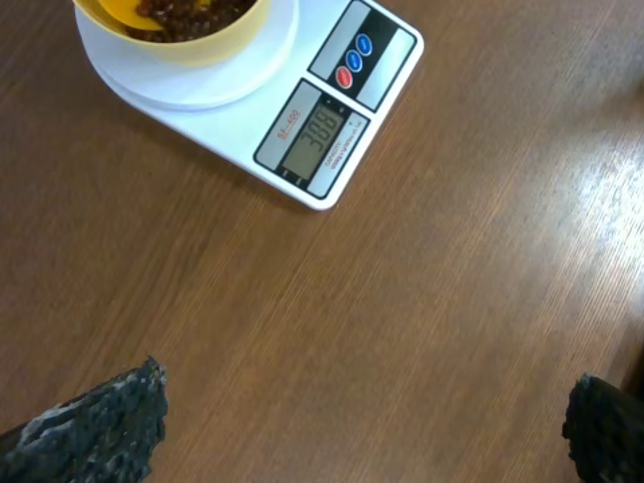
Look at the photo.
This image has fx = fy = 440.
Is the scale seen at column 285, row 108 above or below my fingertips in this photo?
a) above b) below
a
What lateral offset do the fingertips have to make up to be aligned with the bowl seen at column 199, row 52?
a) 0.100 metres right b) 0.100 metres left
b
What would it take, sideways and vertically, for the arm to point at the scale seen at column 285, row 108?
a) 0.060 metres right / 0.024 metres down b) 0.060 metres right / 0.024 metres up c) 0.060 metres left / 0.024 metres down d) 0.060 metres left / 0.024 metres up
d
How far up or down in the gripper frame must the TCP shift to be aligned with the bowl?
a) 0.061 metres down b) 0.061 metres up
b
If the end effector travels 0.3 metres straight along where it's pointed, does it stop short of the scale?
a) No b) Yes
a
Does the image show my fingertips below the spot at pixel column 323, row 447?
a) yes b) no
b
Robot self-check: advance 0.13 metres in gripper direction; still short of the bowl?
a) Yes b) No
a
